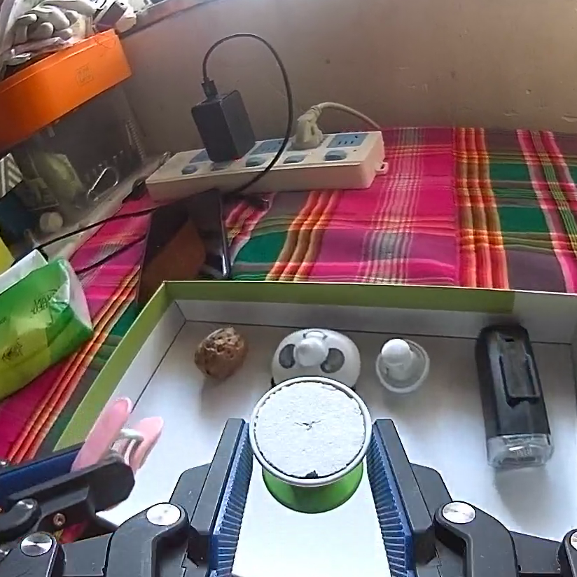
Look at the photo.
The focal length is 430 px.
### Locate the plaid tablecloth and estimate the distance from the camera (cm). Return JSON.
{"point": [448, 203], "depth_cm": 31.4}

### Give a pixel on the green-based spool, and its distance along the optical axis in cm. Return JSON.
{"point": [311, 449], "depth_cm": 11.1}

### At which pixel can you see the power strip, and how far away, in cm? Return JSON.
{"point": [279, 174], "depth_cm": 37.4}

